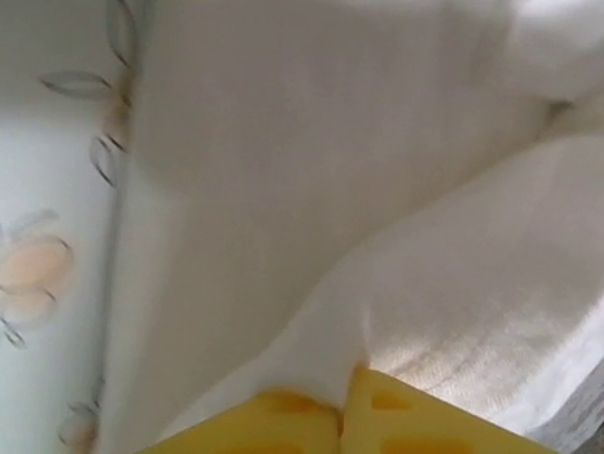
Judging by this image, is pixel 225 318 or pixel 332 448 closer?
pixel 332 448

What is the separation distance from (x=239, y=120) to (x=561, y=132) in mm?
104

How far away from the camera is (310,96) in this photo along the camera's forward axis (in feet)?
0.399

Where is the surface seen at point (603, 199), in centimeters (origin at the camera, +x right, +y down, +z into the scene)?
(6.8, -0.6, 13.3)

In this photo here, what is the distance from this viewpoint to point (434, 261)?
115 mm

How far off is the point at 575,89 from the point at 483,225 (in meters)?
0.073

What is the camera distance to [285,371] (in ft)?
0.295

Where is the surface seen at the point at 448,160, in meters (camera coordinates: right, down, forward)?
(0.039, -0.018, 0.156)

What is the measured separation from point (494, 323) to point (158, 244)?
2.73 inches

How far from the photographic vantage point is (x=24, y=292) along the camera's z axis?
0.358 feet

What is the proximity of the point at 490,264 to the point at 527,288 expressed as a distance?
1.1 centimetres

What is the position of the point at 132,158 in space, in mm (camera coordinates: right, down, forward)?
(-30, -12, 106)

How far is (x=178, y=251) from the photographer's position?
0.411ft

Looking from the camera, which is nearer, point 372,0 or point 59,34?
point 59,34

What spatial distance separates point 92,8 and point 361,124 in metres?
0.065

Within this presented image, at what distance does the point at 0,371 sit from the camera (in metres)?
0.117

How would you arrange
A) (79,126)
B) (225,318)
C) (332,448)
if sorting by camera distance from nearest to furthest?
(332,448)
(79,126)
(225,318)

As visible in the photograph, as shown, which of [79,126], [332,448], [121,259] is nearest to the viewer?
[332,448]

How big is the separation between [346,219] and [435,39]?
4.7 cm

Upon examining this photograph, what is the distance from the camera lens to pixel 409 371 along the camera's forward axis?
0.115 m

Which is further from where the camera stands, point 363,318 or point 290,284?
point 290,284

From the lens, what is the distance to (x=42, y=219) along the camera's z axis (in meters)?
0.103

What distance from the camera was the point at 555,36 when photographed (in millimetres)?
151
